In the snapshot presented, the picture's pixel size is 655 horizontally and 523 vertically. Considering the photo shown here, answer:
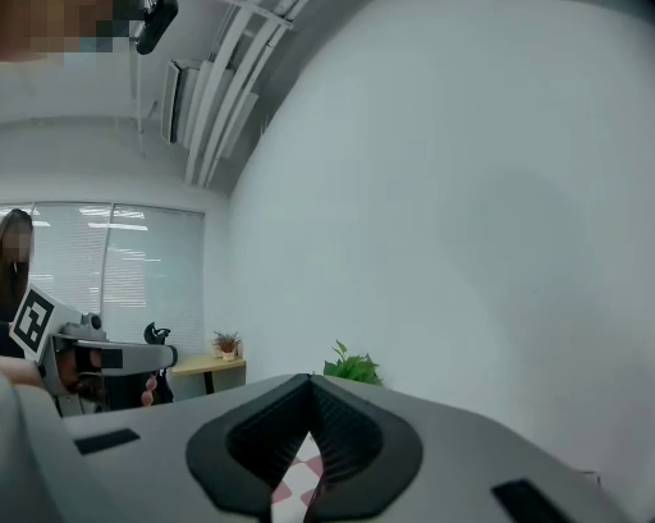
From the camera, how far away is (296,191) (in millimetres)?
950

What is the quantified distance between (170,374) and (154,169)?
229.6 cm

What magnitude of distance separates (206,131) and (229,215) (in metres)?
0.990

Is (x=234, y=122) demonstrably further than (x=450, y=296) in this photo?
Yes

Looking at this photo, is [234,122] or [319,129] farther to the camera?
[234,122]

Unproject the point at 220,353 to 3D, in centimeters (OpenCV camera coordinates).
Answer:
(-92.7, 79.4, 141.8)

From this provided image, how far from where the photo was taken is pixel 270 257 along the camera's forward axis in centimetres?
112.1

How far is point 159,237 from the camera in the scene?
5.365 ft

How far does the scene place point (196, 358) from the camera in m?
1.427

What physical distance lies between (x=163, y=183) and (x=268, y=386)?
267.8 cm

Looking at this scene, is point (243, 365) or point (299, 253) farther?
point (243, 365)

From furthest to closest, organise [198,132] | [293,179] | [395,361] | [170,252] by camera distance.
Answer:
[170,252]
[198,132]
[293,179]
[395,361]

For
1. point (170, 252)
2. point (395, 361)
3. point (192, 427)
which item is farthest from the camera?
point (170, 252)

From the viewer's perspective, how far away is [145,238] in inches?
60.33

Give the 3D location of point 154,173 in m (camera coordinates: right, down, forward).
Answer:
(-1.976, -1.099, 1.682)

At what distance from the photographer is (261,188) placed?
4.405 feet

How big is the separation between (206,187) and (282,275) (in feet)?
6.347

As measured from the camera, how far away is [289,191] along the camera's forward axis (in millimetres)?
1001

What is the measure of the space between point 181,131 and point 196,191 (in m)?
0.742

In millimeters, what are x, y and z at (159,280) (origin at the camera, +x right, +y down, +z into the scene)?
(-1702, 157, 1549)

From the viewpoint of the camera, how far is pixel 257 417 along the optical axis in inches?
2.22

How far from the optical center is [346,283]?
64.7 centimetres

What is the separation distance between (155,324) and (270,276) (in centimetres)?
148.3
